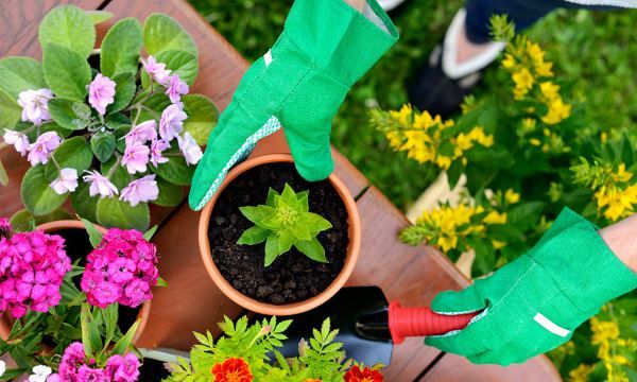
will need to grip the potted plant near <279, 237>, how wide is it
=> Around 16.0 centimetres across.
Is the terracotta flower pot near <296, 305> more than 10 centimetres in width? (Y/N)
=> Y
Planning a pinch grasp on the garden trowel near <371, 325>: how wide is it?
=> 8.2 centimetres or so.
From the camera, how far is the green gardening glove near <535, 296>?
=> 92.1 centimetres.
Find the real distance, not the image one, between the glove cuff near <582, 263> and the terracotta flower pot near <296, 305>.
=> Around 28.3 centimetres, point to point.
